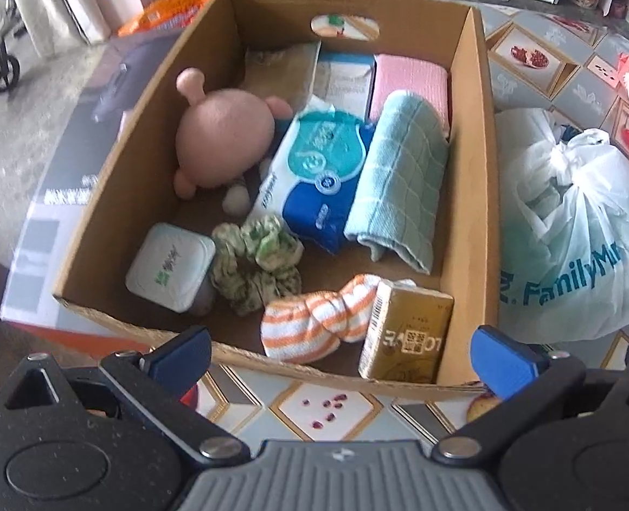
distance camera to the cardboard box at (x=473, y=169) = 28.1 cm
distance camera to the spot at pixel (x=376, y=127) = 34.4 cm
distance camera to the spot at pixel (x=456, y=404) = 29.5 cm
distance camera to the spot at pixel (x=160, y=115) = 31.2 cm
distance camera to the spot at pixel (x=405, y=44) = 39.6 cm
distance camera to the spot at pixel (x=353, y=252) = 34.1 cm
